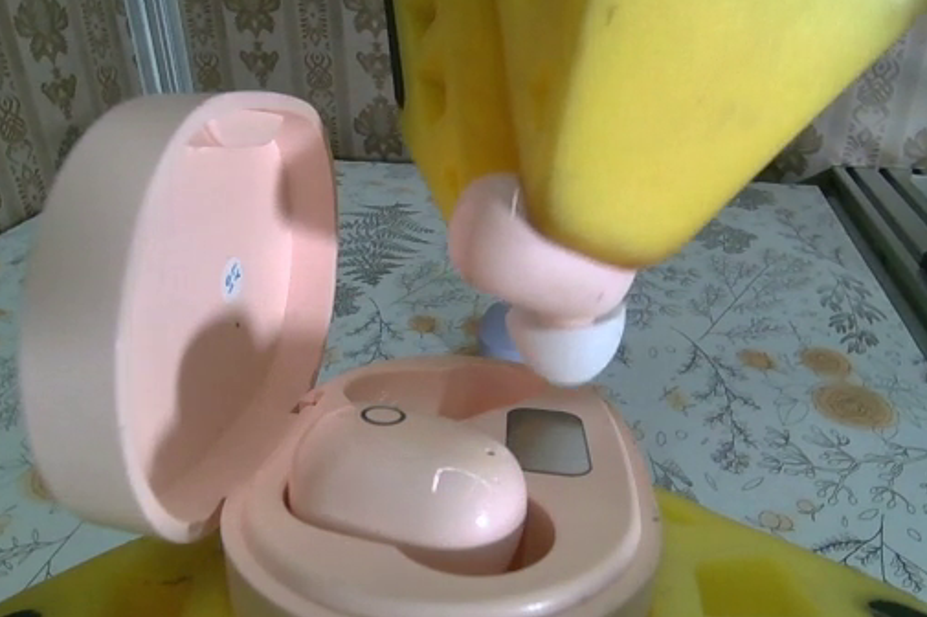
What length does the pink earbud @ (x=417, y=483) have in cm? Round it. Write numbers in words.
Two centimetres

